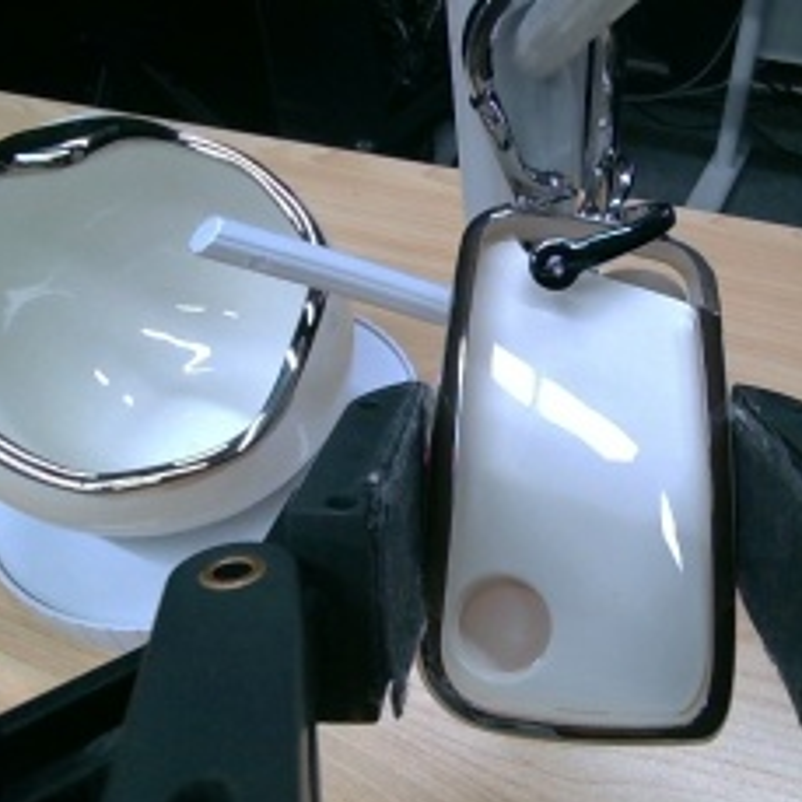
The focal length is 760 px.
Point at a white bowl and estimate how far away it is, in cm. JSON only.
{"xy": [120, 369], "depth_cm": 28.1}
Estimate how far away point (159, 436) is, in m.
0.28
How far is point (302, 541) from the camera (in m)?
0.07
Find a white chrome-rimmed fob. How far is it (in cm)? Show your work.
Position in the image: (579, 534)
Opposite edges: (432, 474), (726, 474)
Span in the image = 726 − 432 = 294 px
True span ≈ 3.5 cm
Depth = focal length × true span ÷ span in the image = 760 × 3.5 ÷ 294 = 9.0 cm
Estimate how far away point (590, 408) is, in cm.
9.2
